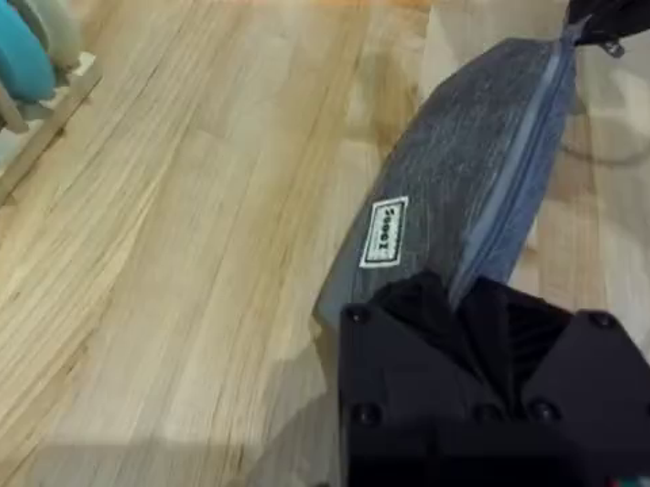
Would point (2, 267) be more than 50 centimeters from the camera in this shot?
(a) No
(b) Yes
a
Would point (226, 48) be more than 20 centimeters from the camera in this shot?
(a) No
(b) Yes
b
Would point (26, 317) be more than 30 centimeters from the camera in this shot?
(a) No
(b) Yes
a
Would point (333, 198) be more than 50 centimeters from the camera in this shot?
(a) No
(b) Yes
a
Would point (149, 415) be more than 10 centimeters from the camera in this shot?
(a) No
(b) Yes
b
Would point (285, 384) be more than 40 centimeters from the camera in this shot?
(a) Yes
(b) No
b
